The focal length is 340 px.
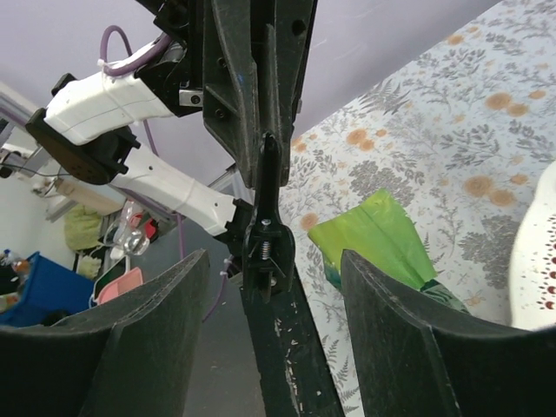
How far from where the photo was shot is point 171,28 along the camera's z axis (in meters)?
0.258

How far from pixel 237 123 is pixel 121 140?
36.7 centimetres

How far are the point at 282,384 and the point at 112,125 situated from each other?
0.452 m

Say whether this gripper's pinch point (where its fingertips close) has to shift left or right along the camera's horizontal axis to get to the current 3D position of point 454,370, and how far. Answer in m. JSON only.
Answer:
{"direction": "right", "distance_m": 0.030}

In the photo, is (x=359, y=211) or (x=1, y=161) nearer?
(x=359, y=211)

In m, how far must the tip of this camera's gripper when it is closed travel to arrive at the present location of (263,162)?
0.041

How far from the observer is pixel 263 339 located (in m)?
0.606

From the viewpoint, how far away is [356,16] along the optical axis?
733 mm

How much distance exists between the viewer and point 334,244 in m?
0.389

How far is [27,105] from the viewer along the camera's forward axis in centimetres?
68.5

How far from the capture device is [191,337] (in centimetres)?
11.7

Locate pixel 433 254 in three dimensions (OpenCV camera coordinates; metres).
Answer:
(0.239, 0.066, 0.524)

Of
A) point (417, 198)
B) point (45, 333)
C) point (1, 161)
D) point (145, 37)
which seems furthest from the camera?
point (1, 161)

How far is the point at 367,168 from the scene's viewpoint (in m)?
0.683

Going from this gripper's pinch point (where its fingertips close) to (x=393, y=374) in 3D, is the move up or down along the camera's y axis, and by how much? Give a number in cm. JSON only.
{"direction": "down", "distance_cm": 1.9}

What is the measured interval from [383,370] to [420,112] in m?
0.696

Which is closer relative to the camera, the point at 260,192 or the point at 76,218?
the point at 260,192

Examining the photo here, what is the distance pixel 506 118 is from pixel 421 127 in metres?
0.141

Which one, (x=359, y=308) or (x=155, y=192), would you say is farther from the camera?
(x=155, y=192)

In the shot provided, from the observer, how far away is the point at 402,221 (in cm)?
39.6

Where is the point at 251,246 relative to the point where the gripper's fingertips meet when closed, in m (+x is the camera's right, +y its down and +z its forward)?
(-0.011, -0.003, 0.008)

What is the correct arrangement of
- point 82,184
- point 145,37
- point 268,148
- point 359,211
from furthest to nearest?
point 82,184
point 145,37
point 359,211
point 268,148

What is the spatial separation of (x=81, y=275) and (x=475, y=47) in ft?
8.778

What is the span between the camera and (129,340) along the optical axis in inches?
2.68

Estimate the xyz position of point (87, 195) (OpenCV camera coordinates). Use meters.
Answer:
(-0.591, -0.051, 1.048)

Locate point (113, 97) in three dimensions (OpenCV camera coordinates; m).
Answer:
(-0.173, -0.120, 0.355)

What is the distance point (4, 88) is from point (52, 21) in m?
0.169
